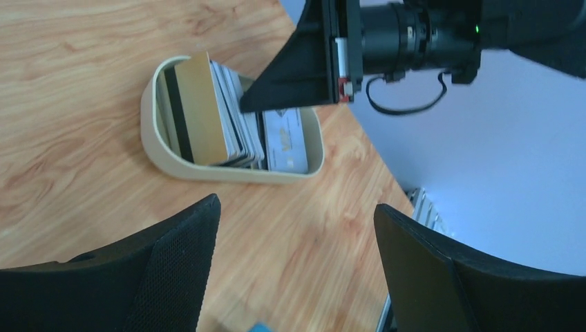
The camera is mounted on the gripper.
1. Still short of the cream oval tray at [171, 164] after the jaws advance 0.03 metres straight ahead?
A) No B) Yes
B
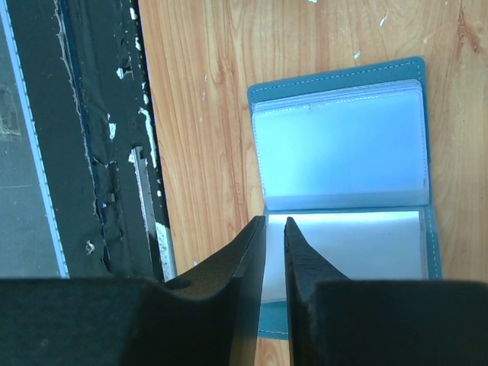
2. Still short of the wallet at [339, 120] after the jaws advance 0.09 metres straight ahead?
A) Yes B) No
B
